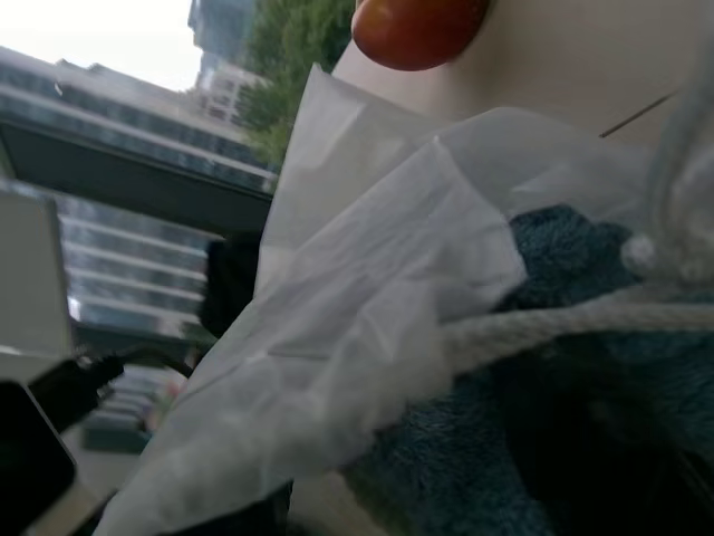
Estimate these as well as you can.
Give me the range from the camera to the point at (636, 201).
About 9.1 centimetres.
How far into the scene is the point at (571, 337), counting from the camera?
About 7.4 centimetres.
What's the camera's distance to the point at (211, 457)?
About 8.7 centimetres.
So how far away from us is the point at (668, 131) in this picture?
About 9.3 centimetres.
